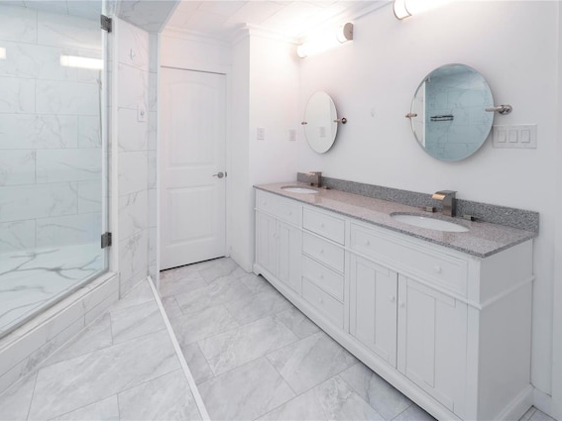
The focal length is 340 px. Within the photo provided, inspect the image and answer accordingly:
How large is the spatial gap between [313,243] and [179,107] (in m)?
1.86

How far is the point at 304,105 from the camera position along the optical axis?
126 inches

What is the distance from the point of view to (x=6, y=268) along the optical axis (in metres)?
2.13

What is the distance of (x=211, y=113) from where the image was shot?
3.31 metres

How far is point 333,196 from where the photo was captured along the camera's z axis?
2.53m

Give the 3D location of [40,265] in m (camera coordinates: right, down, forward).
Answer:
(-1.67, 0.38, 2.29)

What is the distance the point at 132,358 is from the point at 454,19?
95.4 inches

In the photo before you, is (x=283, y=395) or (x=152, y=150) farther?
(x=152, y=150)

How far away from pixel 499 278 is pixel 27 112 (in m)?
3.22

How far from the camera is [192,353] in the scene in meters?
1.94

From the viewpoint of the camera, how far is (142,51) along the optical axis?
93.6 inches

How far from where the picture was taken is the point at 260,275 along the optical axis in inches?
122

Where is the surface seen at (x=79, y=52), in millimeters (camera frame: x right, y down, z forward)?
(-1576, -1234, 2597)

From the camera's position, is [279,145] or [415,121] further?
[279,145]

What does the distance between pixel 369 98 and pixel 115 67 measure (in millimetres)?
1736

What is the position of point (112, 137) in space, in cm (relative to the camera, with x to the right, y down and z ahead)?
(-109, -48, 216)

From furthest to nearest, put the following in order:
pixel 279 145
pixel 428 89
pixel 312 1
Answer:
1. pixel 279 145
2. pixel 312 1
3. pixel 428 89

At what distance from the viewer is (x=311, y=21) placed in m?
2.77

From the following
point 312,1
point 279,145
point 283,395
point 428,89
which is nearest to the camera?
point 283,395

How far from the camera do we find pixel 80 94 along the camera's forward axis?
2639 mm

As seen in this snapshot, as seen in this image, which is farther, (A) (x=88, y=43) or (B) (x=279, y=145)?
(B) (x=279, y=145)

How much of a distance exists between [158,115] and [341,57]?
151cm

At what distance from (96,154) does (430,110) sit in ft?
7.29
